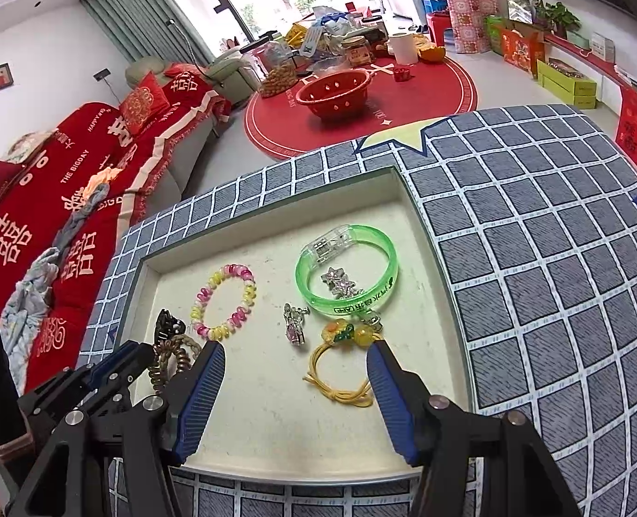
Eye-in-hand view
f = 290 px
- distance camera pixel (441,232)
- About 20.8 centimeters from the camera.
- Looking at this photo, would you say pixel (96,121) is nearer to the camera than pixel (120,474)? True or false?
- False.
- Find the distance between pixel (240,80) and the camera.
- 191.3 centimeters.
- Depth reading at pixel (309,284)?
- Estimated at 22.0 centimeters.
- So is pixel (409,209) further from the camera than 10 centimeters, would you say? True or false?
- True.
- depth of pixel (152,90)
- Looks like 149.7 centimeters.
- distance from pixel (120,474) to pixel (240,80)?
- Straight line: 243.6 centimeters.
